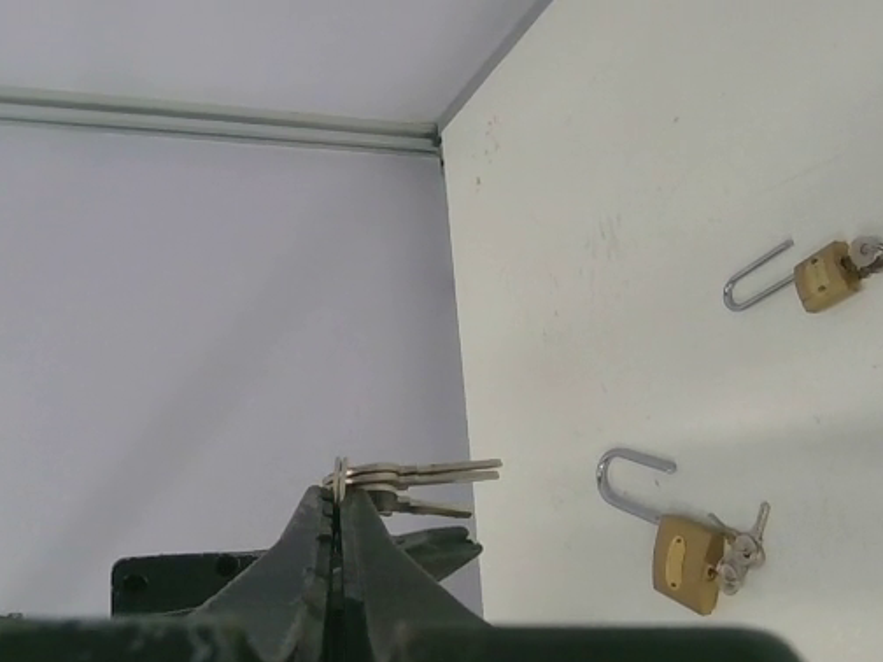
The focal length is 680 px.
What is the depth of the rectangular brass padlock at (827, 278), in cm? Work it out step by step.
Physical span ≈ 2.9 cm
Endpoints: (815, 255), (839, 302)
Span in pixels = √((839 - 815)² + (302 - 255)²) = 53 px
Distance from the camera = focal length × physical span / span in pixels = 680 × 2.9 / 53 = 37.2 cm
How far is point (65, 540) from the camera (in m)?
0.727
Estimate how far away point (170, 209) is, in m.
0.802
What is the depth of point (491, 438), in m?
0.737
